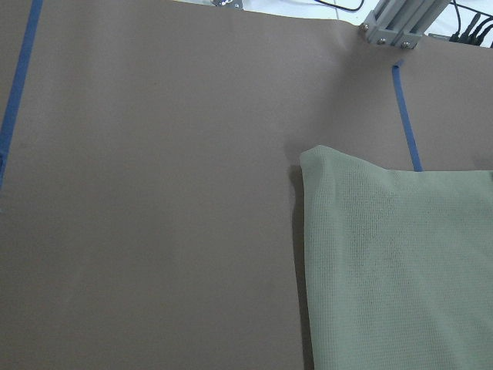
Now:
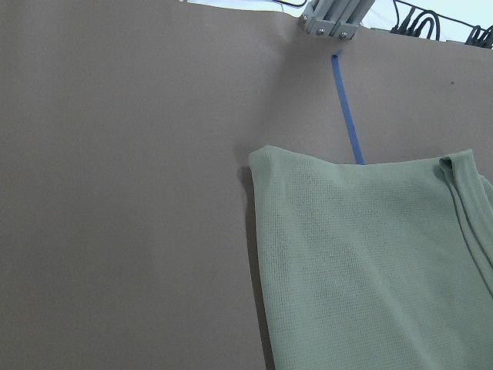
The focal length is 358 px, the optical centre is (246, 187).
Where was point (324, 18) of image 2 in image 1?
[387, 27]
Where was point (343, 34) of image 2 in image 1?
[406, 43]
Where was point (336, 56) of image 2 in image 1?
[397, 67]
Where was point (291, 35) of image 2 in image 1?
[351, 44]
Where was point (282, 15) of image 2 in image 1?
[342, 24]
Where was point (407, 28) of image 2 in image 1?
[469, 34]
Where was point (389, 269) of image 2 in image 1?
[436, 281]
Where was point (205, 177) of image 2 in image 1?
[258, 175]
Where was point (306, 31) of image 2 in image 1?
[366, 41]
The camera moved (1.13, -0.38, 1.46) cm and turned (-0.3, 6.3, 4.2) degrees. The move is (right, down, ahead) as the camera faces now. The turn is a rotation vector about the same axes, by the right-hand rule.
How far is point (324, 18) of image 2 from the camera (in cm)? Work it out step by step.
In image 1: (387, 27)
Lens distortion: small
With the camera's turn undone = (387, 27) rotated by (0.3, -6.3, -4.2) degrees = (332, 22)
Shift in x = 332 - 324 = 8 px, too small to triangulate
Estimated depth ≈ 43.5 cm
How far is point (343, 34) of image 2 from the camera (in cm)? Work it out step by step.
In image 1: (406, 43)
Lens distortion: small
With the camera's turn undone = (406, 43) rotated by (0.3, -6.3, -4.2) degrees = (351, 37)
Shift in x = 351 - 343 = 8 px, too small to triangulate
Estimated depth ≈ 45.5 cm
